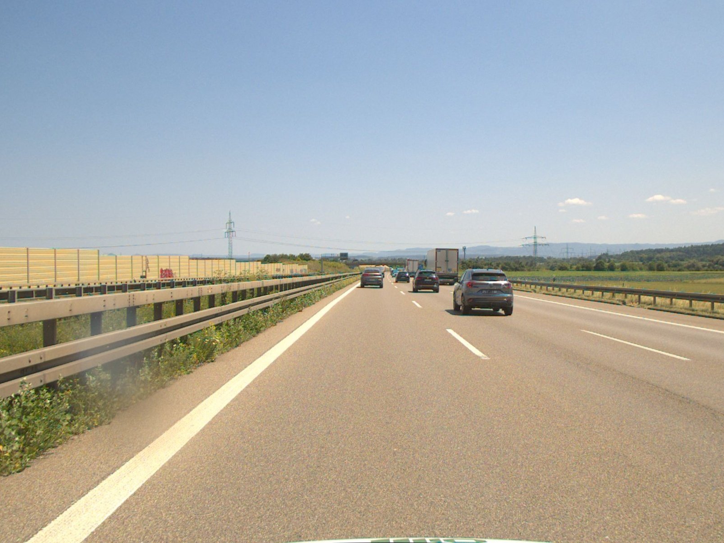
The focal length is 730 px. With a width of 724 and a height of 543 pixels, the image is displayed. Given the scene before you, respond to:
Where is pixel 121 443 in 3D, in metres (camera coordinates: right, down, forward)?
(-2.08, 1.42, 6.43)

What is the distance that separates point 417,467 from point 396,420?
1815 millimetres

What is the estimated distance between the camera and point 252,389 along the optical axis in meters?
9.25

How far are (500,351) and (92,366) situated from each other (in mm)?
8230

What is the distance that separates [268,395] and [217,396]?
59cm

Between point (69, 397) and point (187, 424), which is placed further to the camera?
point (187, 424)

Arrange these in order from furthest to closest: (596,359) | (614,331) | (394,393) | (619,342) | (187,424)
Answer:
(614,331), (619,342), (596,359), (394,393), (187,424)

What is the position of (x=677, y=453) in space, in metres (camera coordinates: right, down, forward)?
(2.67, 1.48, 6.11)

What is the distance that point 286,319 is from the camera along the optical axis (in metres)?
22.0

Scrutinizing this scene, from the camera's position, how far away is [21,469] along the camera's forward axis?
5571mm

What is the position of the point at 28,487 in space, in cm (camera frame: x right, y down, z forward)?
(-233, 144, 522)

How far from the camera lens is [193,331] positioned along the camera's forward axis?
483 inches

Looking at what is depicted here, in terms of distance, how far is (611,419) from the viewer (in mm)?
7582

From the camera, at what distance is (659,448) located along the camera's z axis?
20.9 feet

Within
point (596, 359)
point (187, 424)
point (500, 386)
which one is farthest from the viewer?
point (596, 359)

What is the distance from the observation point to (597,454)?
6098 mm

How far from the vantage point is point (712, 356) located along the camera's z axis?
1331cm

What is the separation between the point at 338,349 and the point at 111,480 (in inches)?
341

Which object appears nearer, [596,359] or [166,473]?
[166,473]

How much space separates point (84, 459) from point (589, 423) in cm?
475

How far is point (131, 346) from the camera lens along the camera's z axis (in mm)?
9121

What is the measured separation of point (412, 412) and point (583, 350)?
7.38 meters

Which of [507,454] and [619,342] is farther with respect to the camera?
[619,342]
